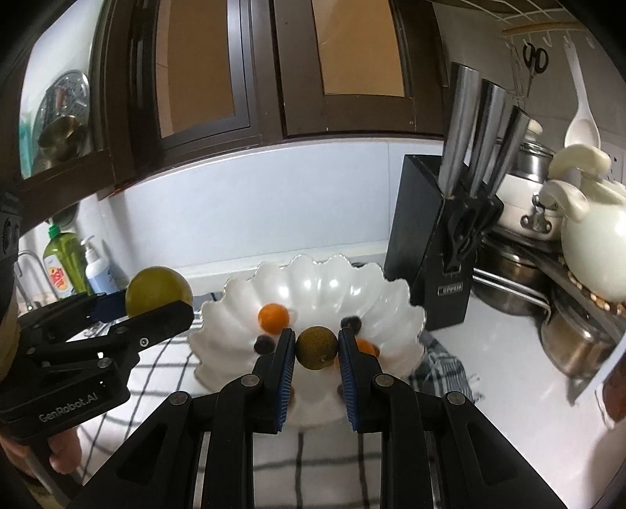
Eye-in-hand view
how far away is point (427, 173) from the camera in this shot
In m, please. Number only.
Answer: 0.235
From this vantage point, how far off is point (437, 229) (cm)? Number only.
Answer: 23.4
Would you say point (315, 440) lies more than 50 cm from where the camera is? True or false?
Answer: False
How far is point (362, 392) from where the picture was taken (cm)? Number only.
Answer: 7.5
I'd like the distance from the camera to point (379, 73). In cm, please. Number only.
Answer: 35.8
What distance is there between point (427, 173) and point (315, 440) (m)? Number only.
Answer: 0.310
